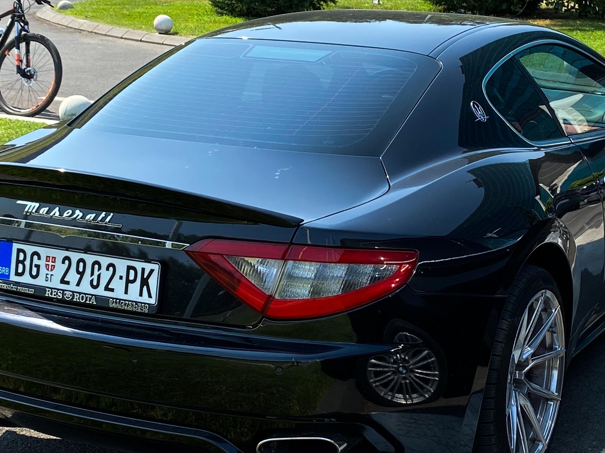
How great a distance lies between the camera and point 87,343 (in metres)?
3.30

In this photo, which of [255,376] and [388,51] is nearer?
[255,376]

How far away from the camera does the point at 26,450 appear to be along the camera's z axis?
4195mm

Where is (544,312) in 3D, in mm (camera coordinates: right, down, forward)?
(845, 303, 3887)

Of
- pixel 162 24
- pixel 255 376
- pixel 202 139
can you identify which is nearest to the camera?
pixel 255 376

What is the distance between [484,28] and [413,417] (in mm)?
1943

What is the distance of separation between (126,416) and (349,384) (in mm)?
668

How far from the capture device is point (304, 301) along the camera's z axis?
3112 mm

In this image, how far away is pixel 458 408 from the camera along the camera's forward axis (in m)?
3.35

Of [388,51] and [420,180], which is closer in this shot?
[420,180]

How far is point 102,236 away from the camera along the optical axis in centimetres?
331

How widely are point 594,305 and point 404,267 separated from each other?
60.4 inches

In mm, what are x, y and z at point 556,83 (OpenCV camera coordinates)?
(1072, -606, 4678)

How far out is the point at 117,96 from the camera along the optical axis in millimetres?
4300

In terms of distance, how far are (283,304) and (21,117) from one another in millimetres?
7768

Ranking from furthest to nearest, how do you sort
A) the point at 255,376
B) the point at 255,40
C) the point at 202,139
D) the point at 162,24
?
the point at 162,24
the point at 255,40
the point at 202,139
the point at 255,376

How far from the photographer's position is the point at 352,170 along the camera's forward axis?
3.52 meters

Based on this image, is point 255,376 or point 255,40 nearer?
point 255,376

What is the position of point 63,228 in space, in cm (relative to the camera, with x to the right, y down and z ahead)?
(-70, 1, 337)

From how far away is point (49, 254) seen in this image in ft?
11.2

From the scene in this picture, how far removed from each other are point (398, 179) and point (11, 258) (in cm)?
120

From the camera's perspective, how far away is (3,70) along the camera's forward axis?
35.9 feet

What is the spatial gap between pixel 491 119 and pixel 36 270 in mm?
1693
